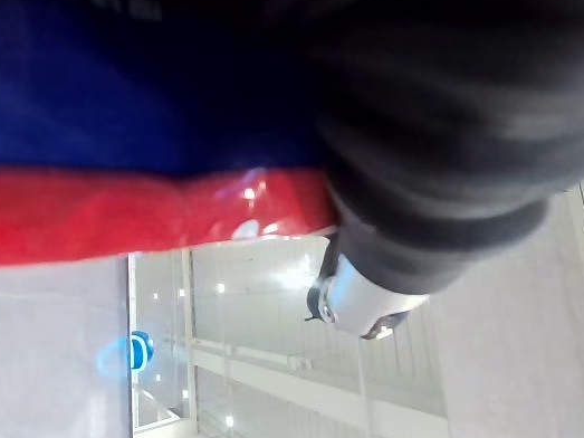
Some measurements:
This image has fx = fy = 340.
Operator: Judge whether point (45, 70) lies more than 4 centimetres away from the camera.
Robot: yes
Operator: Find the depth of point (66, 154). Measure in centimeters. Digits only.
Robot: 9.3
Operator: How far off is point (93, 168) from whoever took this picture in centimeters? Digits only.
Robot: 9.7
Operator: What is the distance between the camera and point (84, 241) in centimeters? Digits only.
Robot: 9.9
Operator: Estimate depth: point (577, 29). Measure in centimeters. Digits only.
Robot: 7.5
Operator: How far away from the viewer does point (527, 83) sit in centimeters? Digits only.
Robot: 8.5
